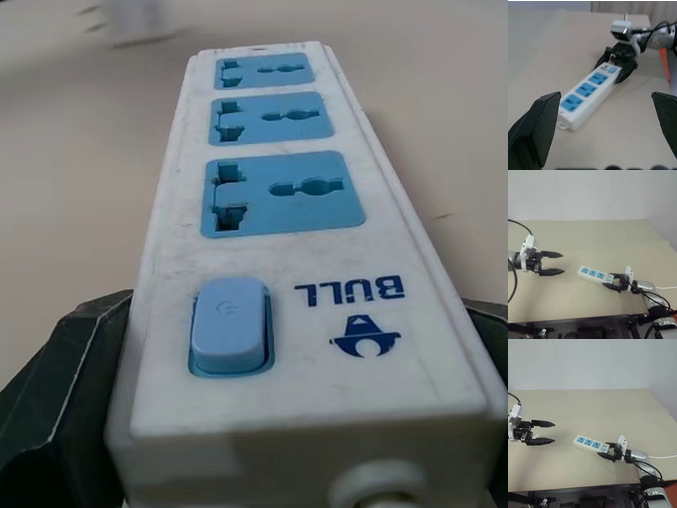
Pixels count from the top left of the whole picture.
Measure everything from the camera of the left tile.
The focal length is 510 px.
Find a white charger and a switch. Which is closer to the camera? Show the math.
White charger: pixel (131, 12), depth: about 33.6 cm
Switch: pixel (228, 324), depth: about 7.3 cm
Depths: 7.3 < 33.6
Answer: switch
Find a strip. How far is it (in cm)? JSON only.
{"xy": [283, 261], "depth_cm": 8.8}
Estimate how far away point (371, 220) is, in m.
0.10
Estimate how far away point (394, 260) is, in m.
0.09
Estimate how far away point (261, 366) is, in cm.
7.2
